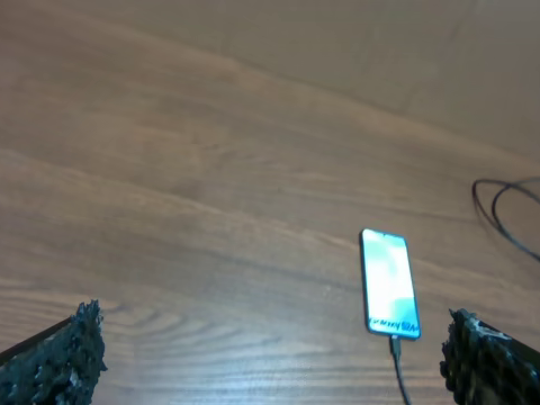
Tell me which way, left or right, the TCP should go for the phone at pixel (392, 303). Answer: Right
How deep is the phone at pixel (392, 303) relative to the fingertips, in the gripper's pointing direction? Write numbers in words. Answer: Thirty-two centimetres
